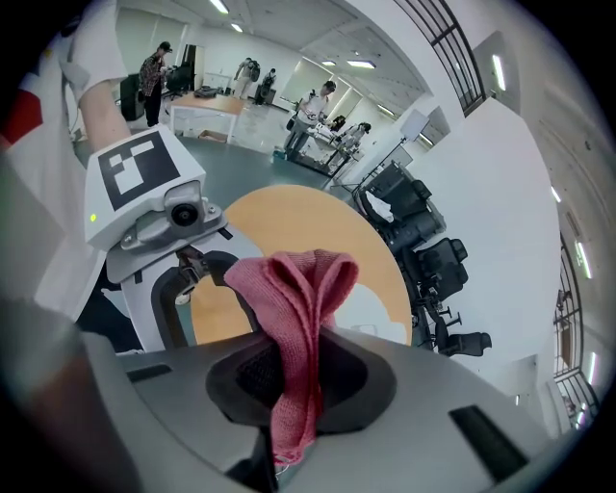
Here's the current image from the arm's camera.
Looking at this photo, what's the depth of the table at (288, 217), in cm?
That's 54.0 cm.
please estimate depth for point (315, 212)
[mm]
I'd say 630 mm.
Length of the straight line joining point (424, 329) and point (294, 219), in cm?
Close to 304.3 cm.
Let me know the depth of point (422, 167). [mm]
2220 mm from the camera.
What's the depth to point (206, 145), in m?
Approximately 1.568 m.
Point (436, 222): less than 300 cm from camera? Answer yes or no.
yes
